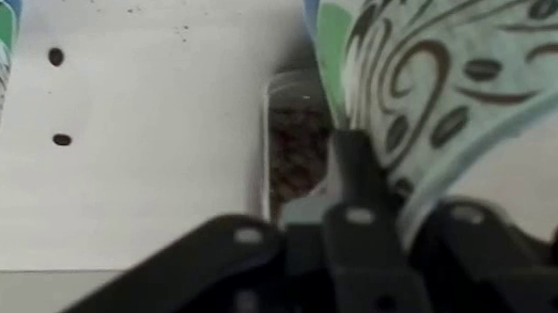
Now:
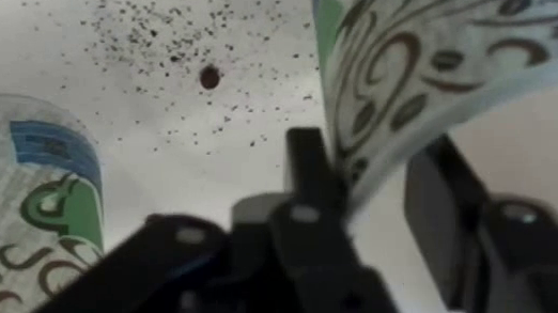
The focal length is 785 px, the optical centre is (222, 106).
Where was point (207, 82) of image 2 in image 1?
out of view
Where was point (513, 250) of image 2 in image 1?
on the gripper
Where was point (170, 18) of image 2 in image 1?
out of view
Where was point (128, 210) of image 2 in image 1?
[37, 40]
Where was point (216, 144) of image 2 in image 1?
[105, 5]
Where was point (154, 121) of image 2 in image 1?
out of view
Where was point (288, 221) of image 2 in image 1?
on the gripper
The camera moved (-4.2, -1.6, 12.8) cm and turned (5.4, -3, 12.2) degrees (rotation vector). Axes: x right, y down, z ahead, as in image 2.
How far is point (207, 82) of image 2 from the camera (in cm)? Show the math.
Match in image 1: out of view, so can't triangulate
Depth ≈ 25.6 cm
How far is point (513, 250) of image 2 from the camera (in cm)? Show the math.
Match in image 1: it moves with the camera, so can't triangulate
Depth ≈ 12.2 cm
